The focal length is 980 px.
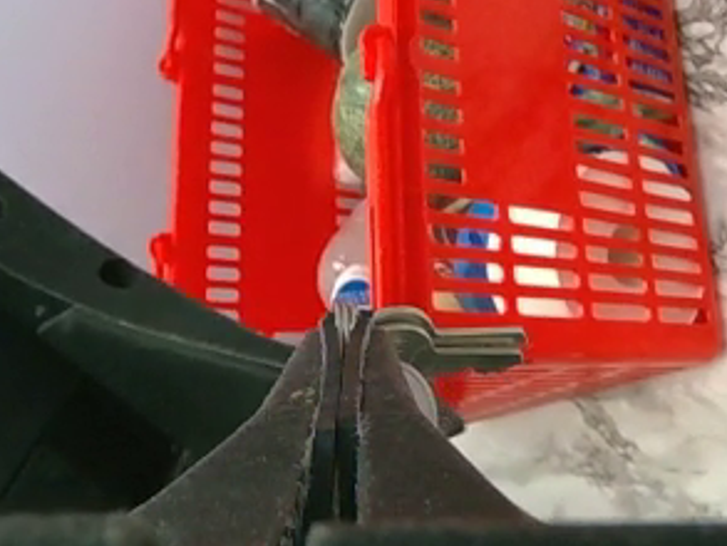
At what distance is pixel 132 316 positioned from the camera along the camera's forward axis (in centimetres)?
20.7

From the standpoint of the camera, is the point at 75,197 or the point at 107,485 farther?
the point at 75,197

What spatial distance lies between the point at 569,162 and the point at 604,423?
0.662 feet

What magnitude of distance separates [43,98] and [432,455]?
0.73 m

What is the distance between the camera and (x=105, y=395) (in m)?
0.22

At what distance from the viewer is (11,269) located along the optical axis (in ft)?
0.68

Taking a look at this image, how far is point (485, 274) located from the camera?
0.47 m

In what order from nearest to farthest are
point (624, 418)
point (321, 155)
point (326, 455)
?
point (326, 455) < point (624, 418) < point (321, 155)

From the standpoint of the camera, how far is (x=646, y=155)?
1.768 feet

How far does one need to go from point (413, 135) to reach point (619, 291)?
0.14 meters

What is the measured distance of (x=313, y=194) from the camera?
75.5 cm

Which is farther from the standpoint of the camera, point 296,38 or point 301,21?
point 296,38

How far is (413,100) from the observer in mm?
433

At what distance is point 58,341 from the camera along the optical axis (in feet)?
0.71

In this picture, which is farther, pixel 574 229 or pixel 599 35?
pixel 599 35

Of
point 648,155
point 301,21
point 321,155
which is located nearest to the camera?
point 648,155

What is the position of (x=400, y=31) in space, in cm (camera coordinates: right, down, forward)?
(1.7, -11.0, 43.8)

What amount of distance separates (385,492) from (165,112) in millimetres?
754

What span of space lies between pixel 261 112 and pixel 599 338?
0.37m

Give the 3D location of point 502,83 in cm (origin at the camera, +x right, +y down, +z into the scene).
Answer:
(7.0, -9.6, 48.6)

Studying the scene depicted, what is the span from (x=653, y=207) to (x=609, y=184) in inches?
1.36

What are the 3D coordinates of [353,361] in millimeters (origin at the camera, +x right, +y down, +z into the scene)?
(-1, 11, 129)

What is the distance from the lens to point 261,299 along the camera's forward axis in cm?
71.1
